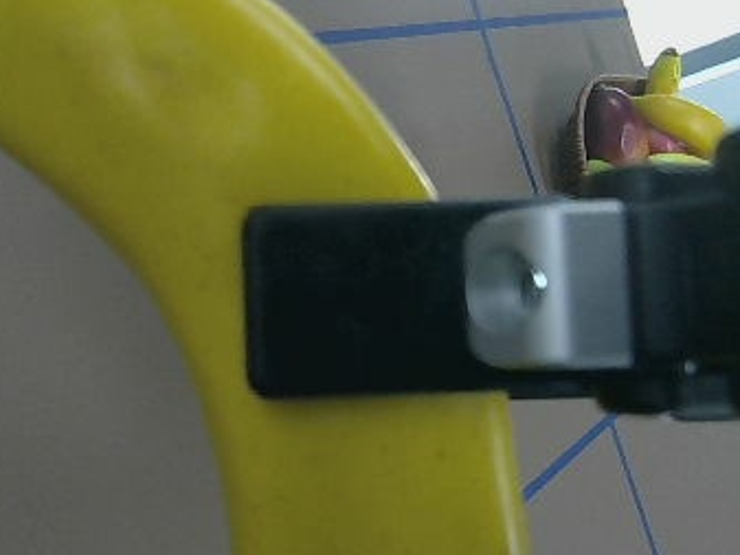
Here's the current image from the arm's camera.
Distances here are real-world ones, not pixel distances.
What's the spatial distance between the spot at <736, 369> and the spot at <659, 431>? 103.9 centimetres
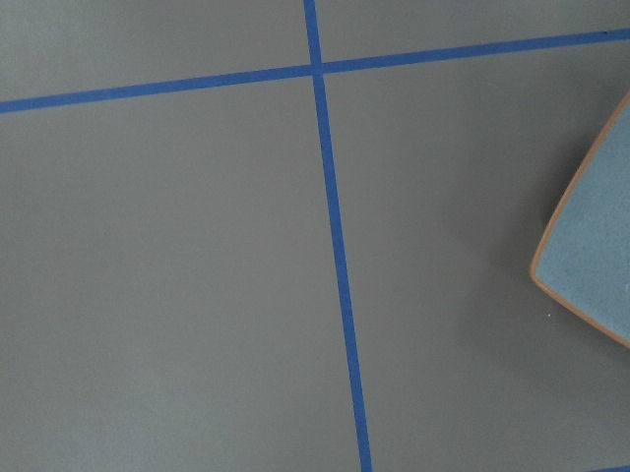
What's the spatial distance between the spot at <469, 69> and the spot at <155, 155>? 29.4 centimetres
